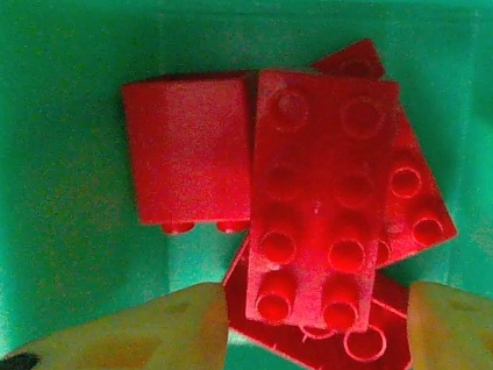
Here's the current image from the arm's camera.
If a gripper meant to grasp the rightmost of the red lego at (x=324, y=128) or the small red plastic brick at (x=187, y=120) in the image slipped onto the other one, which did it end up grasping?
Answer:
the small red plastic brick
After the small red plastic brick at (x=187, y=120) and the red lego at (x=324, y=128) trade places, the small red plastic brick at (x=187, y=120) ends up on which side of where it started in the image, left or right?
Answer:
right
